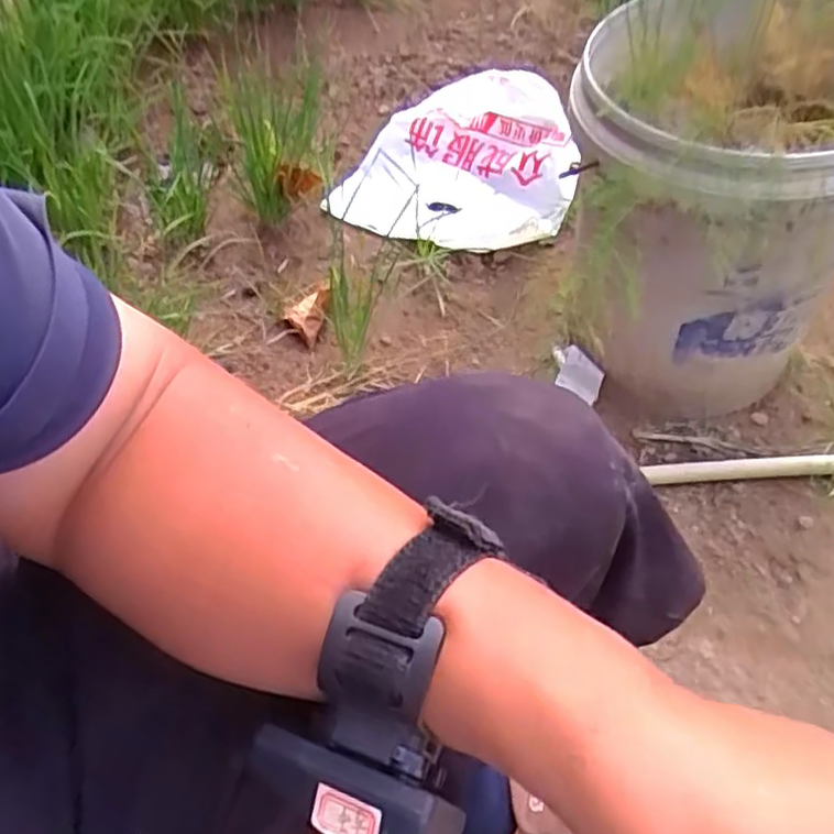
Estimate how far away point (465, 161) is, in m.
1.114
